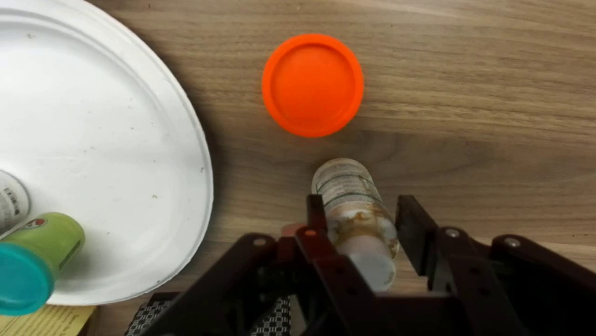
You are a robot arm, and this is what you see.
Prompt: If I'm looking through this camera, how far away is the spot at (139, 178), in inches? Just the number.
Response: 9.5

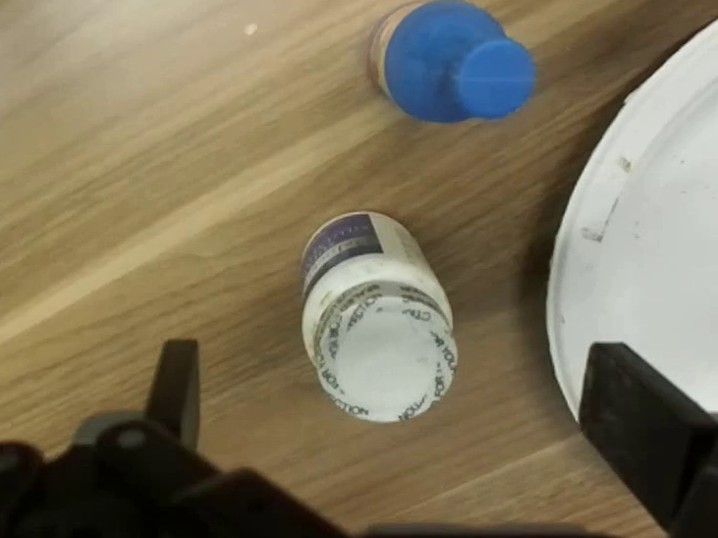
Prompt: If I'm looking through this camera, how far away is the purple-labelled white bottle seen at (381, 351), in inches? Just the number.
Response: 8.0

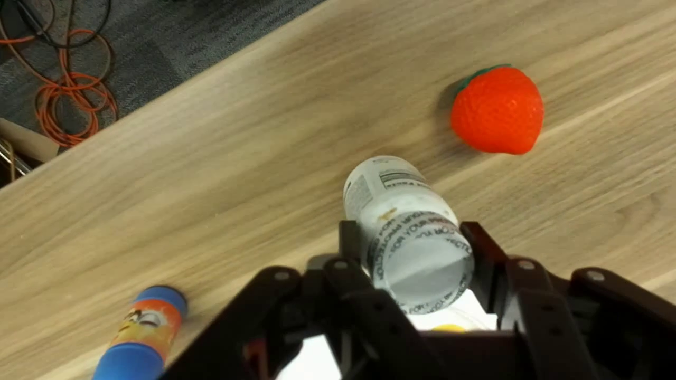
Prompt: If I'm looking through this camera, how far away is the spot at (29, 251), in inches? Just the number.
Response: 9.3

